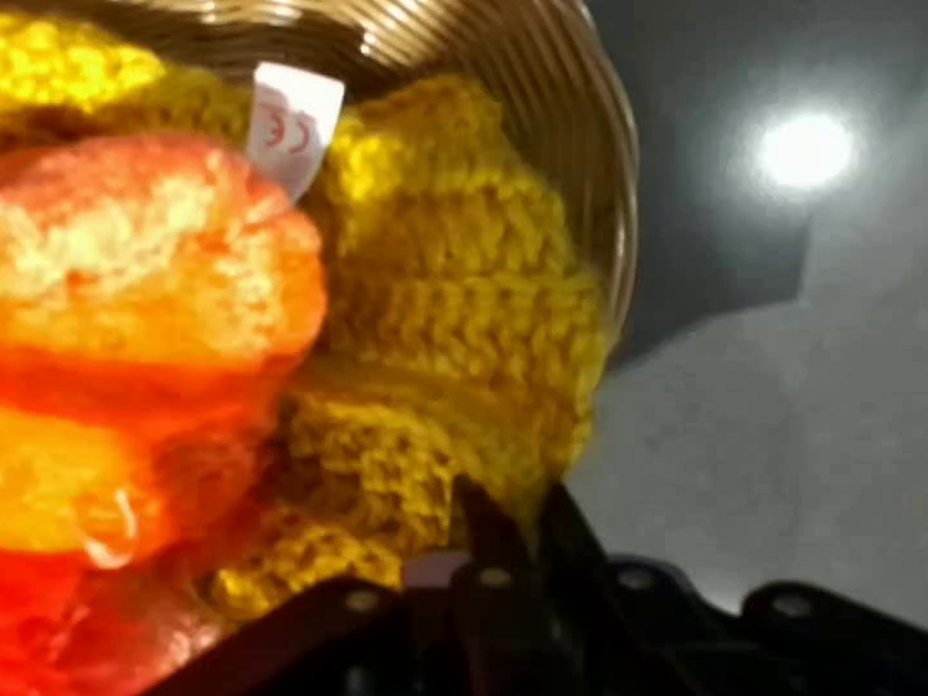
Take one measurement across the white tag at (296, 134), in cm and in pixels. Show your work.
True size ≈ 1.6 cm
Opposite edges: (249, 120), (328, 144)
Apparent size = √((328 - 249)² + (144 - 120)²) = 83 px
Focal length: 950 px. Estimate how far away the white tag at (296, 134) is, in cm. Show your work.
Distance from the camera = focal length × true size / apparent size = 950 × 1.6 / 83 = 18.3 cm
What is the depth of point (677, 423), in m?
0.28
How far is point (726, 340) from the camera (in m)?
0.27
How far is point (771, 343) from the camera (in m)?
0.27
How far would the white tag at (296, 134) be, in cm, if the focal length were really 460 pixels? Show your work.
Distance from the camera = focal length × true size / apparent size = 460 × 1.6 / 83 = 8.9 cm
